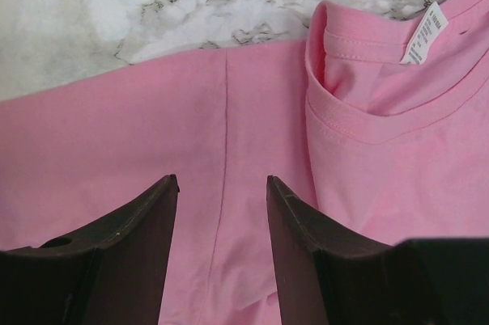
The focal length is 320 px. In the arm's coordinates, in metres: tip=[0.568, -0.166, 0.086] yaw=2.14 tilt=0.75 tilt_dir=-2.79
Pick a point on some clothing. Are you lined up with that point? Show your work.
Clothing: at (380, 146)
Where the gripper would land, going straight down: (207, 158)
Gap right in the image ~ 0.112 m
Gap up in the image ~ 0.007 m
Image right, in the arm's axes = (cos(yaw), sin(yaw)) = (cos(2.14), sin(2.14)) = (-0.539, 0.842)
Image up, in the arm's axes = (-sin(yaw), cos(yaw)) = (-0.842, -0.539)
Move = gap right * image right + gap up * image up = 0.112 * (-0.539, 0.842) + 0.007 * (-0.842, -0.539) = (-0.066, 0.091) m
Goal = tip + move = (0.568, -0.166) + (-0.066, 0.091) = (0.502, -0.075) m
Distance to move = sqrt((-0.066)**2 + 0.091**2) = 0.112 m
Lined up (within 0.02 m)? 0.112 >= 0.02, so no
